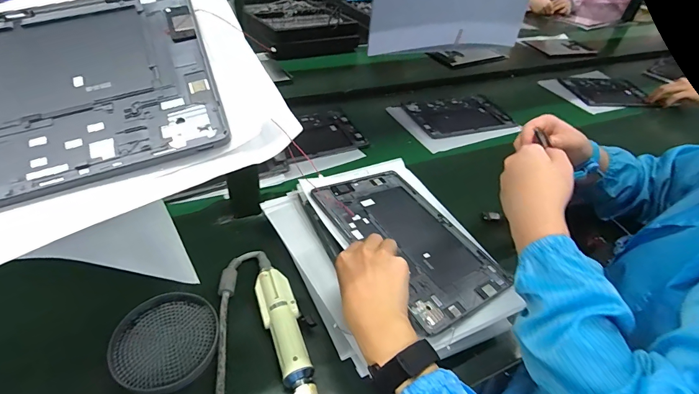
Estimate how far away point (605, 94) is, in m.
1.103
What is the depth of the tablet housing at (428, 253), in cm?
50.0
